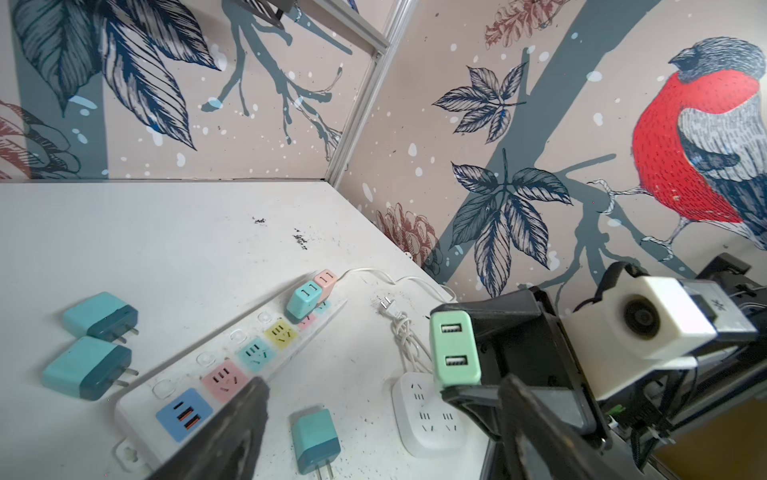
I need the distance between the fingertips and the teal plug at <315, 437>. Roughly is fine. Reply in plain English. Measured at the fingertips, my distance to the teal plug at <315, 437> is 0.27 m.
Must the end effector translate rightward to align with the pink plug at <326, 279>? No.
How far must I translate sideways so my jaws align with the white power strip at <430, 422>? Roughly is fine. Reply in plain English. The left/right displacement of the white power strip at <430, 422> relative to the tool tip is 0.07 m right.
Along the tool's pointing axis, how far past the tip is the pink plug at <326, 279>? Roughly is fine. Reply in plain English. Only counting the approach direction, the pink plug at <326, 279> is forward of the fingertip plane by 0.29 m.
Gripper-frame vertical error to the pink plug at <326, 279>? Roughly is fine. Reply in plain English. The gripper's vertical error to the pink plug at <326, 279>, expressed in its own frame, is 0.16 m down.
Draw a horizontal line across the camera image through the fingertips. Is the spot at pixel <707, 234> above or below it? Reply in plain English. The spot at pixel <707, 234> appears above the fingertips in the camera image.
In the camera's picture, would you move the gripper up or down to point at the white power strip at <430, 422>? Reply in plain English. To aim directly at the white power strip at <430, 422>, the end effector must shift, in its own camera frame, down.
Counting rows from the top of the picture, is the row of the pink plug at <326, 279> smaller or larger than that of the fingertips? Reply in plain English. The row number is smaller for the pink plug at <326, 279>.
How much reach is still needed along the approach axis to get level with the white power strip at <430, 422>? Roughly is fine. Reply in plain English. The fingertips would draw even with the white power strip at <430, 422> after a forward move of 0.16 m.
